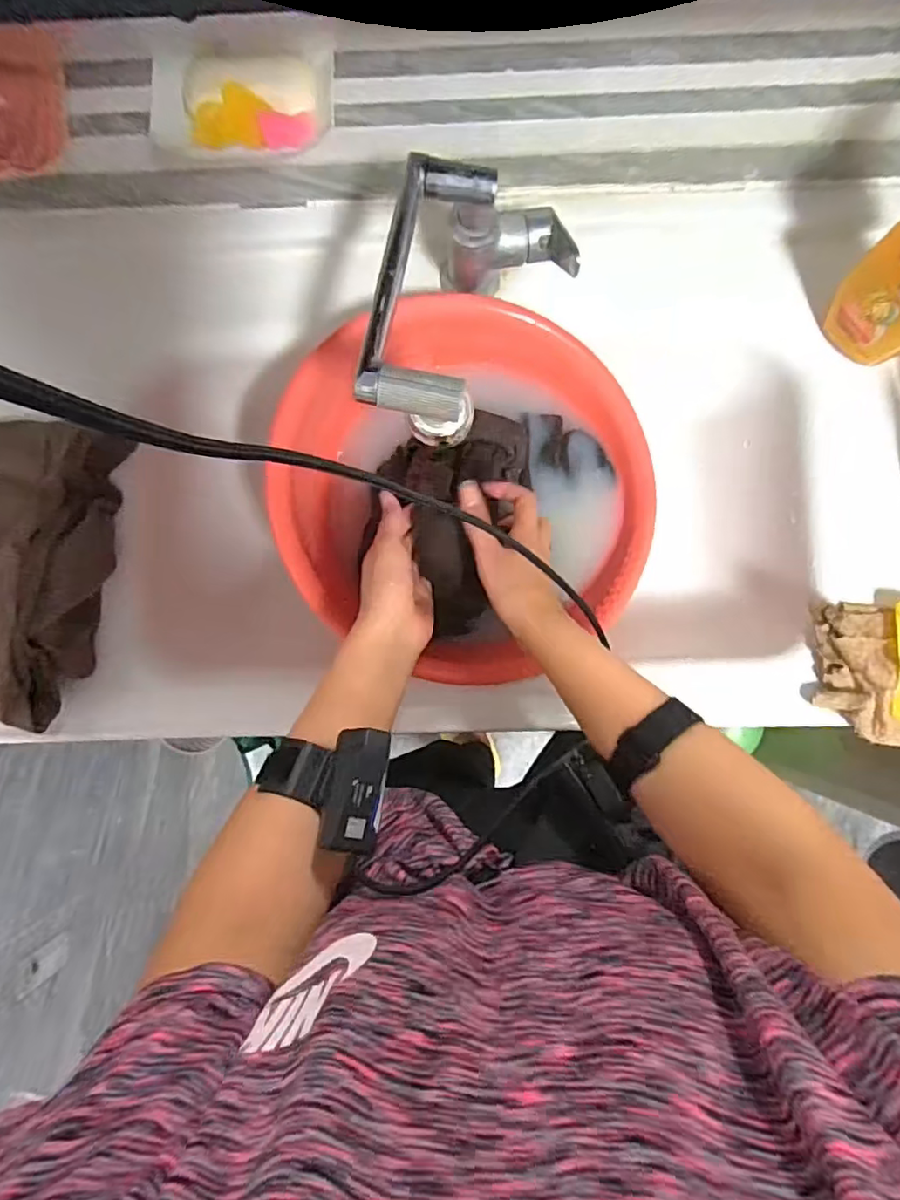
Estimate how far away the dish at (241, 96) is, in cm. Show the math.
Opposite edges: (150, 102), (333, 102)
Actual size ~ 12.9 cm
Apparent size = 333 - 150 = 183 px
Focal length ~ 590 px
Depth = focal length * actual size / apparent size = 590 * 12.9 / 183 = 41.6 cm
